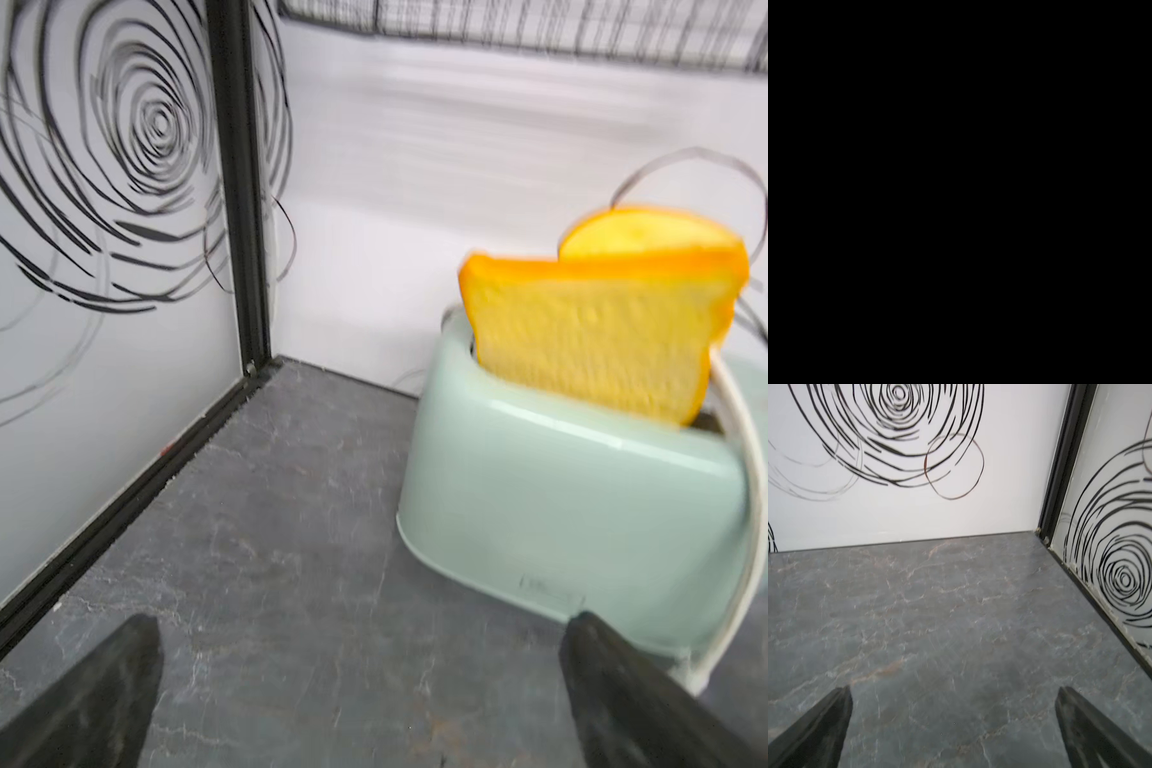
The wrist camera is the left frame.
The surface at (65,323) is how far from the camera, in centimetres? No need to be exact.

31 cm.

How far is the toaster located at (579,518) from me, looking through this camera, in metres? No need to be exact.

0.25 m.

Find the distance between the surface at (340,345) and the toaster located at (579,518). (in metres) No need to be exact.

0.35 m.

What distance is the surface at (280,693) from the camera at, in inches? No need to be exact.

10 in.

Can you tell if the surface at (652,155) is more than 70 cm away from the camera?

No.

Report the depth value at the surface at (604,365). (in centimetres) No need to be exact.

22 cm.

